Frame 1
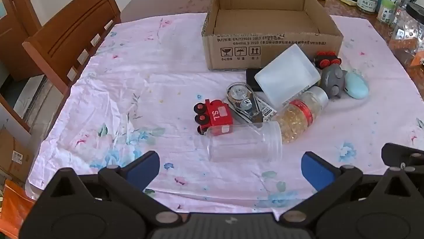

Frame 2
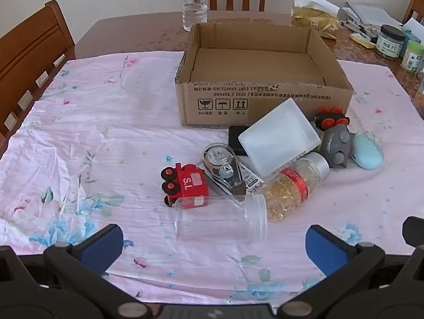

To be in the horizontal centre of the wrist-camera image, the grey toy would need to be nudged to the left.
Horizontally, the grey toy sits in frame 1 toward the right.
